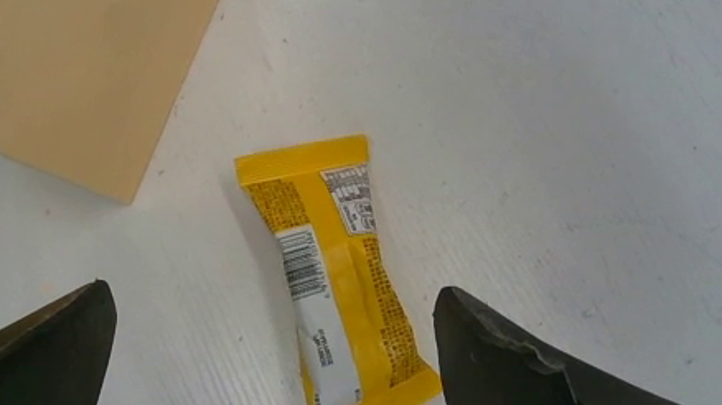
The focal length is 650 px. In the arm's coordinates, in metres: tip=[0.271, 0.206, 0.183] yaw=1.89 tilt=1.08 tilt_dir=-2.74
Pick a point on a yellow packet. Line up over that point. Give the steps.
Yellow packet: pixel (368, 376)
Spot straight below the gripper: (328, 326)
Offset right in the image ~ 0.017 m
Offset up in the image ~ -0.021 m
Image right, in the arm's axes = (cos(yaw), sin(yaw)) = (cos(1.89), sin(1.89)) = (-0.314, 0.949)
Image up, in the arm's axes = (-sin(yaw), cos(yaw)) = (-0.949, -0.314)
Move = offset right * image right + offset up * image up = 0.017 * (-0.314, 0.949) + (-0.021) * (-0.949, -0.314) = (0.015, 0.023) m
Goal = tip + move = (0.271, 0.206) + (0.015, 0.023) = (0.286, 0.229) m
Distance to move = sqrt(0.015**2 + 0.023**2) = 0.027 m
Already lined up (within 0.02 m)? 0.027 >= 0.02, so no
